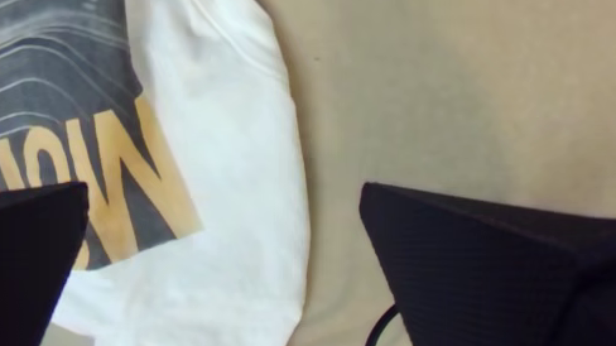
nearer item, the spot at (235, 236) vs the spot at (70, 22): The spot at (70, 22)
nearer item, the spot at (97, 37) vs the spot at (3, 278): The spot at (3, 278)
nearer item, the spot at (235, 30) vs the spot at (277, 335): The spot at (235, 30)
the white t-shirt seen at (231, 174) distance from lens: 26 cm
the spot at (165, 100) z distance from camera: 25 cm
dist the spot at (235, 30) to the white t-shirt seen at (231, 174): 9 cm
